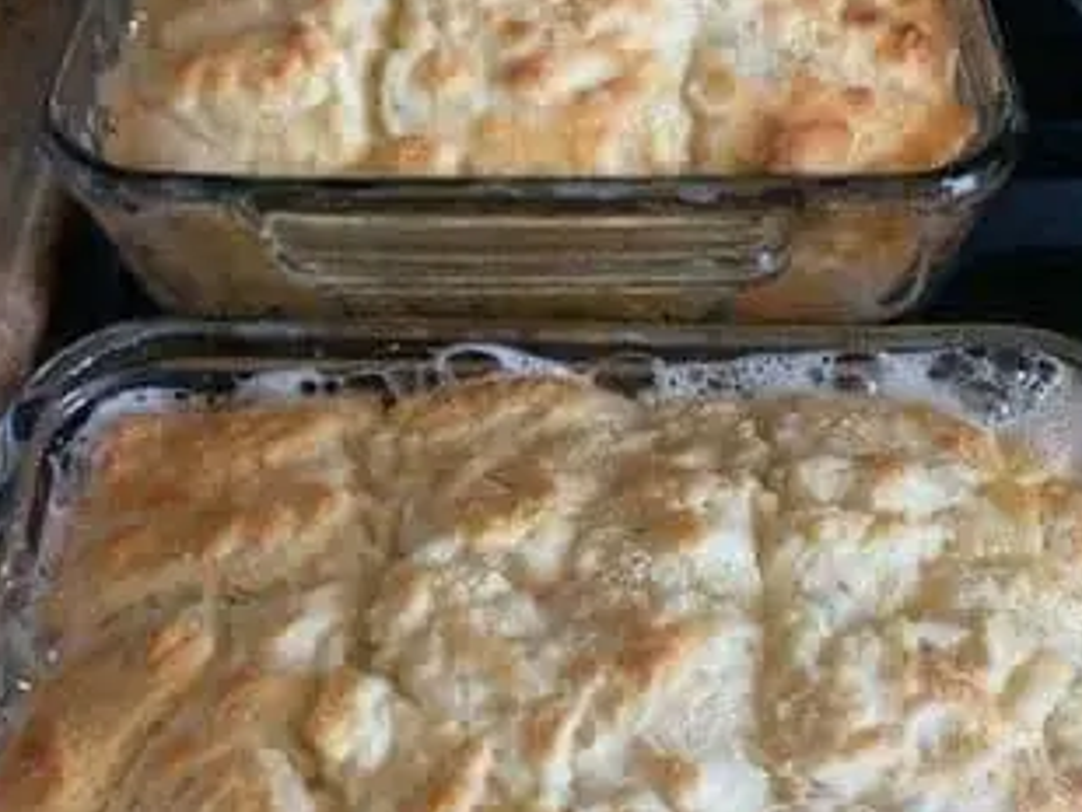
Q1. Tell me the distance between the camera and the glass baking dish at (526, 218). I need it in cm.
A1. About 69.0 cm

Q2. Work out how long the glass baking dish handle at (530, 250) is. I need it in cm.
A2. About 11.0 cm

Q3. distance from camera to the glass baking dish handle at (530, 250)? I need it in cm.
A3. About 70.1 cm

